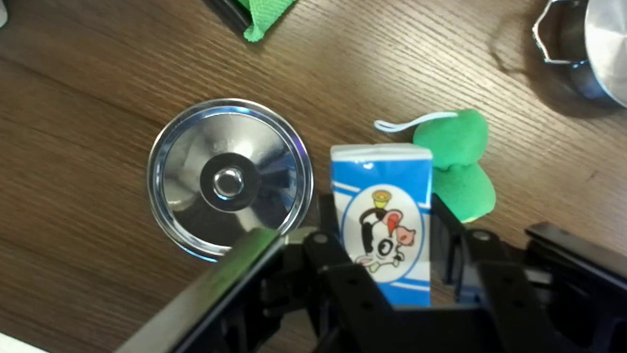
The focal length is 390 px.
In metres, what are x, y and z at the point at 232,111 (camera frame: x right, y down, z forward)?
(-0.049, -0.039, 0.234)

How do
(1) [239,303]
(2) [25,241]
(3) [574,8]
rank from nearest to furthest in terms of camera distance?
1. (1) [239,303]
2. (3) [574,8]
3. (2) [25,241]

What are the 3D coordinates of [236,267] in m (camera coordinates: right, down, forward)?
(-0.022, 0.026, 0.109)

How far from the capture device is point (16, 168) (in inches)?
9.20

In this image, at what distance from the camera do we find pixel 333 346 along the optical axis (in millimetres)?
84

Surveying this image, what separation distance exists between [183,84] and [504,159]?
20.4 cm

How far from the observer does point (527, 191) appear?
9.79 inches

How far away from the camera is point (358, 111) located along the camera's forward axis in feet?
0.782

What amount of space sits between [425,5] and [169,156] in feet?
0.587

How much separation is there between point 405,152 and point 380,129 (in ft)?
0.306

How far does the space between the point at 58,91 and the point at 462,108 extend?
243 mm

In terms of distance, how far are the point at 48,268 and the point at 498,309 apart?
259 mm

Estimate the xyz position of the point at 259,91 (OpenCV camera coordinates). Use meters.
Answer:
(-0.032, -0.051, 0.235)

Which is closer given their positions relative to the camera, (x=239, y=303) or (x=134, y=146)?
(x=239, y=303)

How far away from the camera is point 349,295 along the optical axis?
9.1cm

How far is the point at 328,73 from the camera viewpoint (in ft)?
0.771

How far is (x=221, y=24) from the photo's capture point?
0.229m

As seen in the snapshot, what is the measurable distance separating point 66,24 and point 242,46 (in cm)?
10.1

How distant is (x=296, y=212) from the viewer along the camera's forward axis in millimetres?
242

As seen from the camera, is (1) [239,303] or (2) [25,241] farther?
(2) [25,241]

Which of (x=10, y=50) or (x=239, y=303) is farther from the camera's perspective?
(x=10, y=50)

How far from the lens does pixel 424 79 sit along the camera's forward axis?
23.8 centimetres

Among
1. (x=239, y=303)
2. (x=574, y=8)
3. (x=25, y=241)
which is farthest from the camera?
(x=25, y=241)
